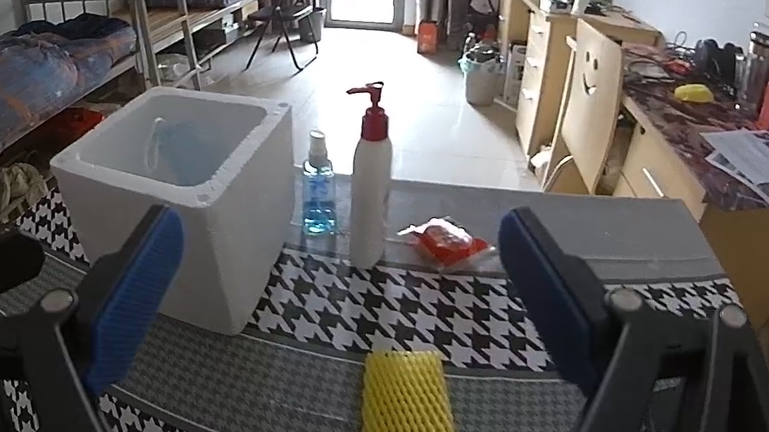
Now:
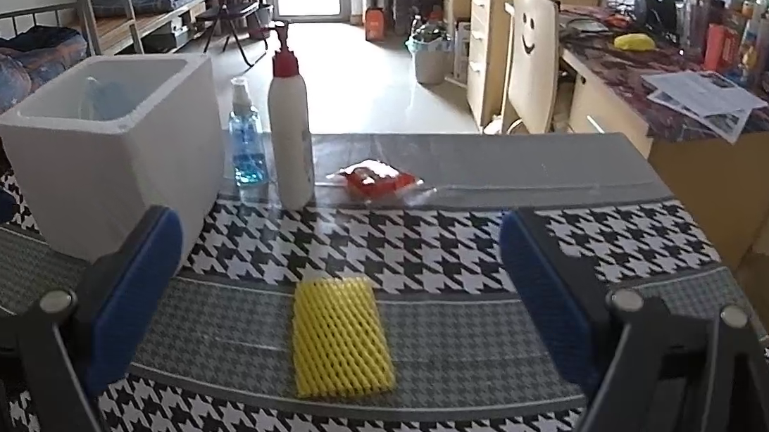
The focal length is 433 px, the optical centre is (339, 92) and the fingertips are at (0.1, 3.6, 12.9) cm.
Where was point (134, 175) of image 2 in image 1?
[211, 245]
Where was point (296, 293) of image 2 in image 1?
[366, 363]
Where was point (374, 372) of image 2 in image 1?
out of view
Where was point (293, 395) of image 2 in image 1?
out of view
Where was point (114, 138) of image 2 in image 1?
[194, 211]
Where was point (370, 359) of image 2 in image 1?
out of view
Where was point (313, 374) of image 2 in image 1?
out of view
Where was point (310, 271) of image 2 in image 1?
[379, 339]
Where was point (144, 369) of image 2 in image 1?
[207, 430]
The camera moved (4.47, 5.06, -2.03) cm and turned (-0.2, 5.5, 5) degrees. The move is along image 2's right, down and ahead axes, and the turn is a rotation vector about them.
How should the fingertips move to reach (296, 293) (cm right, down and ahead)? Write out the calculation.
Match in image 1: (366, 363)
Lens distortion: too large to triangulate
Estimated depth ≈ 30.1 cm
Right of the camera ≈ -3.3 cm
Down from the camera ≈ 15.3 cm
From the fingertips = (right, down, depth) - fingertips = (-3.3, 15.3, 30.1) - (0.1, 3.6, 12.9) = (-3.4, 11.7, 17.2) cm
Would closing now pinch that exact spot? no
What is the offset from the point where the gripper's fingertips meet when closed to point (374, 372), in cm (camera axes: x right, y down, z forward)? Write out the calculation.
Match in image 1: out of view, so can't triangulate
Estimated depth ≈ 23.4 cm
Right of the camera ≈ 2.3 cm
Down from the camera ≈ 18.0 cm
From the fingertips = (right, down, depth) - fingertips = (2.3, 18.0, 23.4) - (0.1, 3.6, 12.9) = (2.2, 14.4, 10.5) cm
Would closing now pinch that exact spot? no
